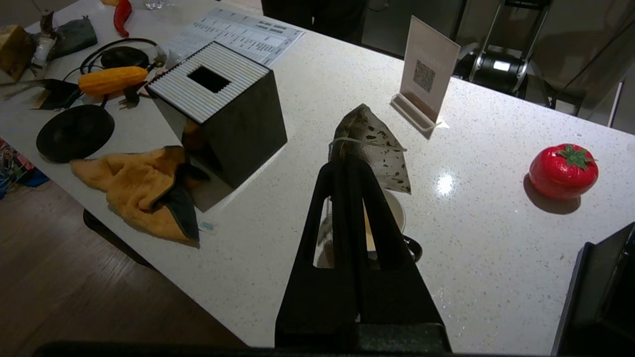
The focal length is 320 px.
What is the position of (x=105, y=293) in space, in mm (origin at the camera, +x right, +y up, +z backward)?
(-891, -484, -1352)

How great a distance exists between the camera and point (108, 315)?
4.272ft

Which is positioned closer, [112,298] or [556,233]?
[556,233]

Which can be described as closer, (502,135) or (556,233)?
(556,233)

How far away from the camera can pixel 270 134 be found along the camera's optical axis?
52.6 cm

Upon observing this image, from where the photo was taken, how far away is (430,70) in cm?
50.9

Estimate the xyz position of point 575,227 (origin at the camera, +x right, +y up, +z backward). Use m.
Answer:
(0.361, -0.067, -0.439)

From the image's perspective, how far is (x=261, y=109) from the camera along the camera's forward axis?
1.572ft

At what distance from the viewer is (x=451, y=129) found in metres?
0.559

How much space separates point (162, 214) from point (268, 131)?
0.213m

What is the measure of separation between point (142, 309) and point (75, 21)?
41.53 inches

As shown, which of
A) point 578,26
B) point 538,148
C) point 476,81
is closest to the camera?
point 538,148

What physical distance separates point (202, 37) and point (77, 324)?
1273 millimetres

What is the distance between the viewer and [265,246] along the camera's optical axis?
47.3 centimetres

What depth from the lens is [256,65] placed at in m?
0.464

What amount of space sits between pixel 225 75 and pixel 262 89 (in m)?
0.055

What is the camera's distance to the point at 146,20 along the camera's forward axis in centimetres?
89.7
